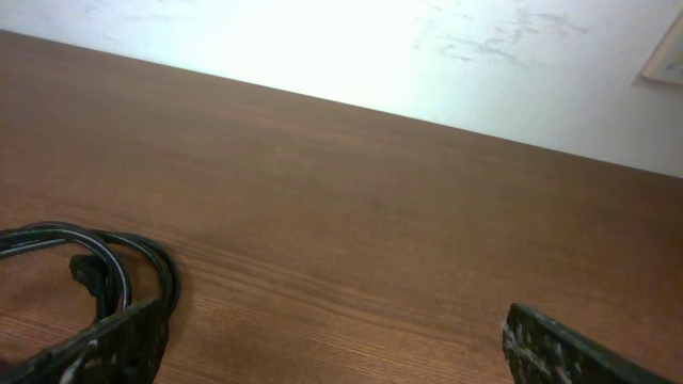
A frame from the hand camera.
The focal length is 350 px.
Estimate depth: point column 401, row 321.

Approximately 28.0 centimetres.

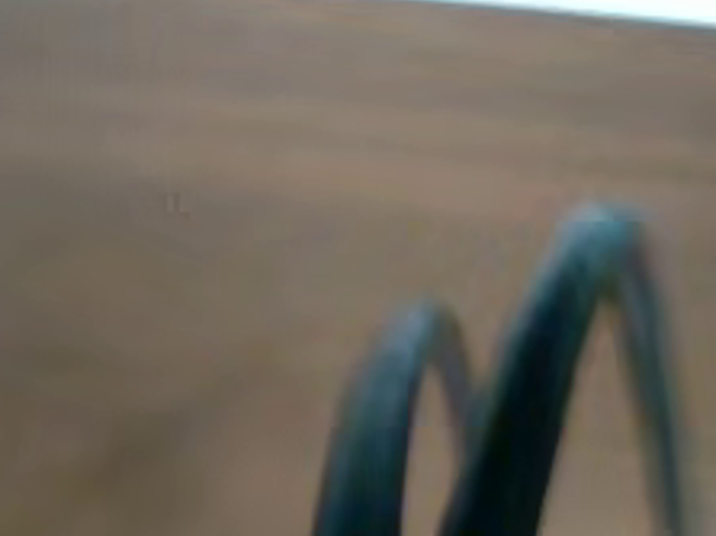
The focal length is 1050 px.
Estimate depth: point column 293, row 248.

Approximately 59.7 centimetres.

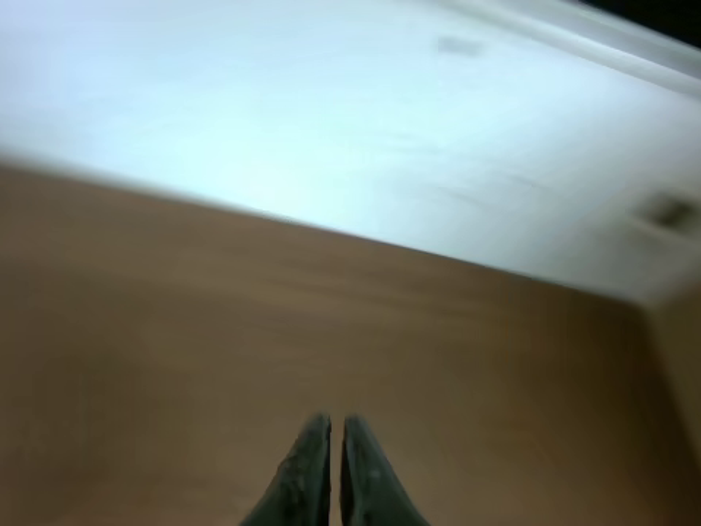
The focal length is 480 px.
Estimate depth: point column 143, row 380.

Approximately 53.1 centimetres.

